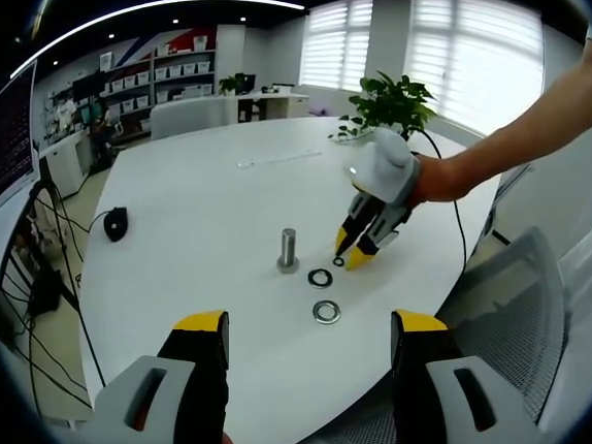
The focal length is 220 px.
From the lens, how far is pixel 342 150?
0.790 meters

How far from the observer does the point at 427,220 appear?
17.80 inches

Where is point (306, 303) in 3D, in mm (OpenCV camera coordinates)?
(14, 108, 276)

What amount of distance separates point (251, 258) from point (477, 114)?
244.2cm

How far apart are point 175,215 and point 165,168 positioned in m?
0.286

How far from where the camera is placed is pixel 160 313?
23.5 centimetres

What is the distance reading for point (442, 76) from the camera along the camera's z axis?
153.7 cm

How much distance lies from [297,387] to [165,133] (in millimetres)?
1115

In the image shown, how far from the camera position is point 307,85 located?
10.170ft

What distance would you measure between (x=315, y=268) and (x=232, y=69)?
13.841 ft

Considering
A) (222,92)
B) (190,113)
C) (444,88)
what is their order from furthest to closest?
(222,92)
(444,88)
(190,113)

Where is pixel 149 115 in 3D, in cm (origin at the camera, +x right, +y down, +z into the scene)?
(-251.4, -178.9, 276.3)

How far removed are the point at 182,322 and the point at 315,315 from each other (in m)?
0.205

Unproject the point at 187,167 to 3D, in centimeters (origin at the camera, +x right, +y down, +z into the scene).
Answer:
(-33.1, -16.3, 59.1)

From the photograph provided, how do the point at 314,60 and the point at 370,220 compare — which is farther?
the point at 314,60

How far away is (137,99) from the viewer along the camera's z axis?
97.13 inches

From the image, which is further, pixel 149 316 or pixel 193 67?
pixel 193 67

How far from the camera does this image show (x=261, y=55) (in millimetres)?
3468

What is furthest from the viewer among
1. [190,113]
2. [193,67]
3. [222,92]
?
[193,67]

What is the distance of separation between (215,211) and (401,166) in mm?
354

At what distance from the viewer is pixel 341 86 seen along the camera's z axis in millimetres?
2673

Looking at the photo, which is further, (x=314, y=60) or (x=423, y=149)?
(x=314, y=60)

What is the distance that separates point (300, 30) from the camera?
8.918 feet
